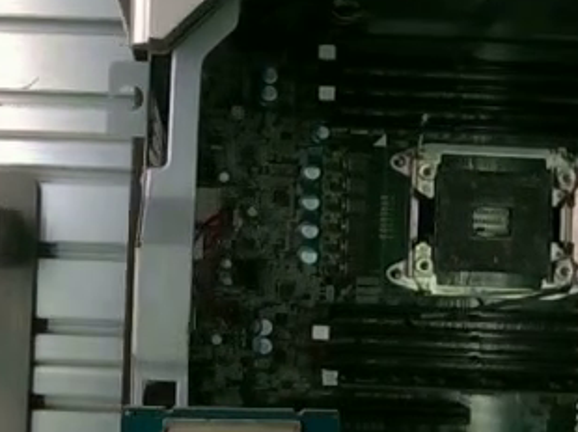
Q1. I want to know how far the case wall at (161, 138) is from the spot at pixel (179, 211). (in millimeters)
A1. 25

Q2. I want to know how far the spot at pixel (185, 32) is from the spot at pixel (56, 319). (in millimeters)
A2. 202

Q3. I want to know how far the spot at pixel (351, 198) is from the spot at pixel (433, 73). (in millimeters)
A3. 76

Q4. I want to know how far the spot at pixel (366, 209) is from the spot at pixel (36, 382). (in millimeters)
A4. 191

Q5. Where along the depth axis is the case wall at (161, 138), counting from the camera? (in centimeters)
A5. 23.3

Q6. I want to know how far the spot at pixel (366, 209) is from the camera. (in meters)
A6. 0.374

